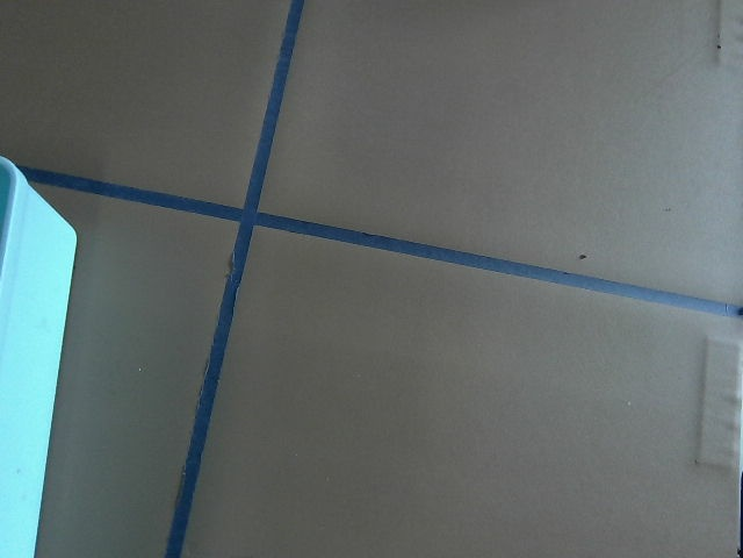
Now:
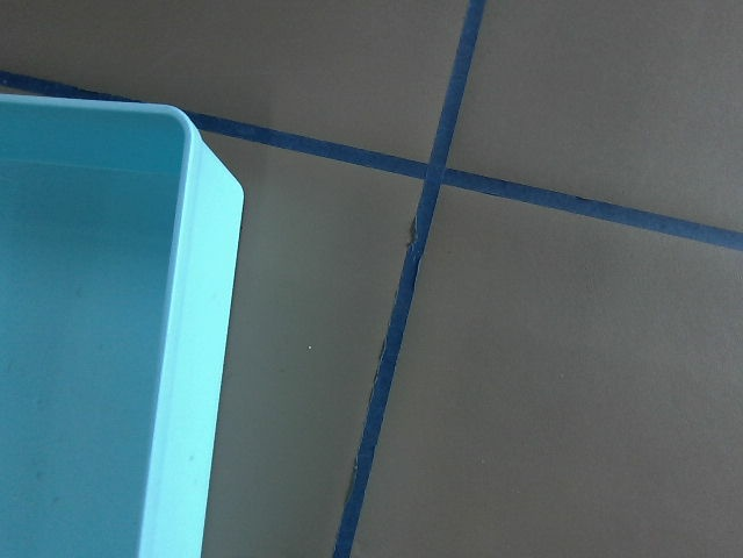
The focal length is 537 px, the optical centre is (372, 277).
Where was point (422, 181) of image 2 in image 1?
[237, 223]
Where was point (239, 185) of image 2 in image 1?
[73, 229]
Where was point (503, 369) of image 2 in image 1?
[310, 374]
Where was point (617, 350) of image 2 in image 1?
[400, 352]
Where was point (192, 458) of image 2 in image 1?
[19, 471]
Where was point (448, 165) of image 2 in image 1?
[259, 210]
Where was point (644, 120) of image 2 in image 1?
[410, 174]
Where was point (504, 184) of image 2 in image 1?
[305, 224]
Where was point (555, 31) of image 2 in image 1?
[340, 107]
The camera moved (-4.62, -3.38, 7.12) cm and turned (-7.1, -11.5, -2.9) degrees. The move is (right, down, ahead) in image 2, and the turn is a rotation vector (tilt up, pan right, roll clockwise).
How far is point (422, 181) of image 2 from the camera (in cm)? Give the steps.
Match in image 1: (237, 223)
Lens distortion: small
With the camera's turn undone = (237, 223) rotated by (7.1, 11.5, 2.9) degrees = (351, 153)
Shift in x = 351 - 422 = -71 px
Pixels from centre = 351 - 372 = -21 px
Depth = (focal length * move right - pixels from centre * move ahead) / shift = (537 * (-4.62) - (-21) * 7.12) / (-71) = (-2480.94 - (-149.52)) / (-71) = -2331.42 / (-71) = 32.8 cm
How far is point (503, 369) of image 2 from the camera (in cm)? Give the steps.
Match in image 1: (310, 374)
Lens distortion: small
With the camera's turn undone = (310, 374) rotated by (7.1, 11.5, 2.9) degrees = (415, 306)
Shift in x = 415 - 503 = -88 px
Pixels from centre = 415 - 372 = 43 px
Depth = (focal length * move right - pixels from centre * move ahead) / shift = (537 * (-4.62) - 43 * 7.12) / (-88) = (-2480.94 - 306.16) / (-88) = -2787.1 / (-88) = 31.7 cm
